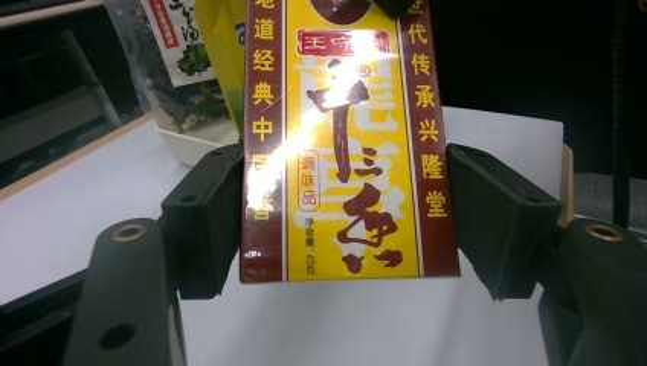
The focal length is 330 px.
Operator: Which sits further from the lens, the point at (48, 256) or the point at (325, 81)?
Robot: The point at (48, 256).
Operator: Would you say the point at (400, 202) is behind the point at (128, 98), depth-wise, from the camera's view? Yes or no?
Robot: No.
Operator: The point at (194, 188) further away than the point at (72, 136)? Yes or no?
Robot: No.
